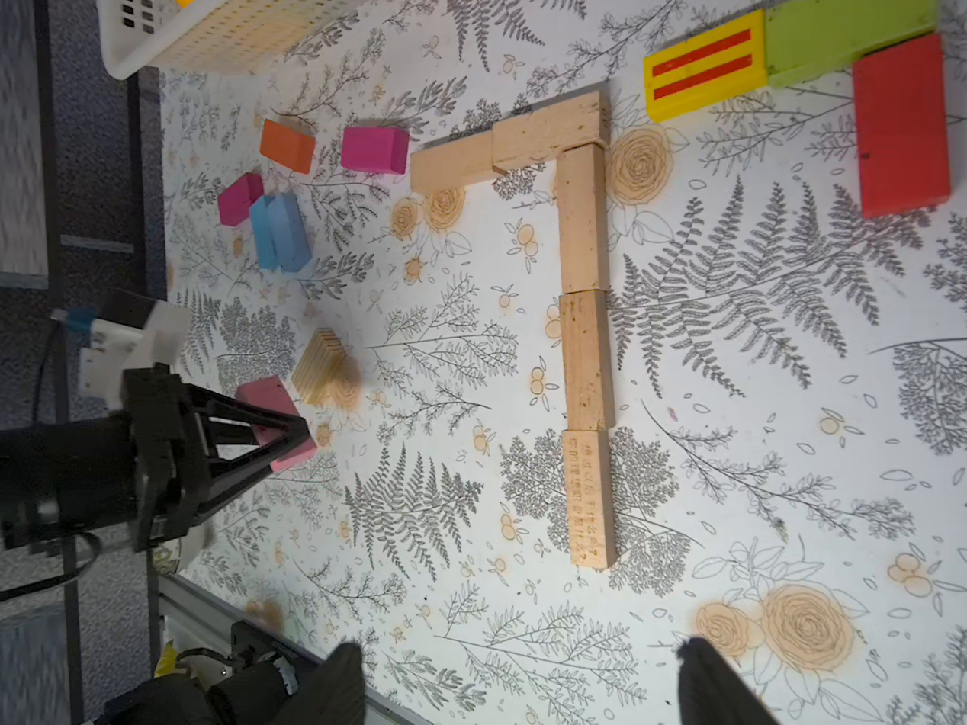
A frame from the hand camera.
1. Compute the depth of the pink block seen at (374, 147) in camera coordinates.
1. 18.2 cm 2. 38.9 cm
2. 38.9 cm
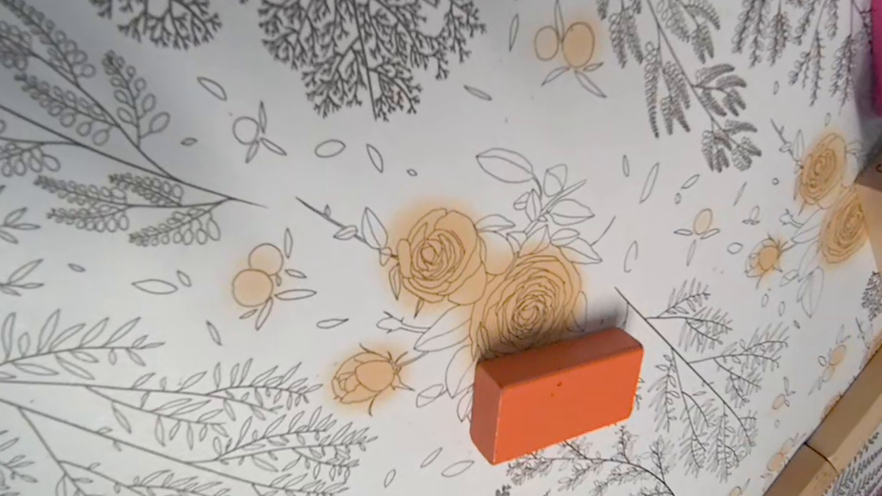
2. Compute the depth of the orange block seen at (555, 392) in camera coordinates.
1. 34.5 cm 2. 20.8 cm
2. 20.8 cm
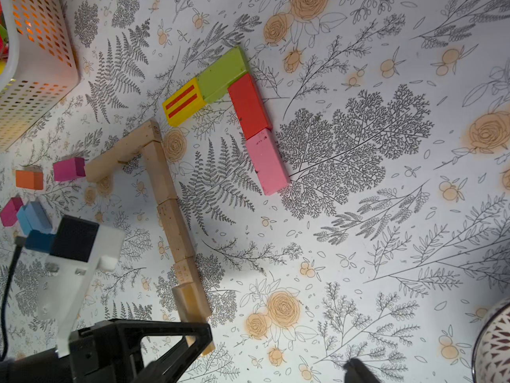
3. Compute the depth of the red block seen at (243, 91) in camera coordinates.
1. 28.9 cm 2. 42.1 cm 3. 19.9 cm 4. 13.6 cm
1. 28.9 cm
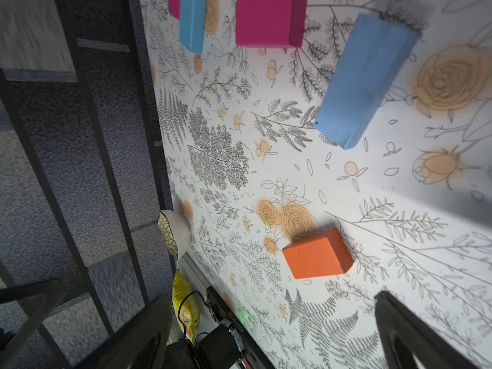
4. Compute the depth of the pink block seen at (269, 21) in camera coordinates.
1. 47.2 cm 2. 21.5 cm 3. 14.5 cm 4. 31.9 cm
3. 14.5 cm
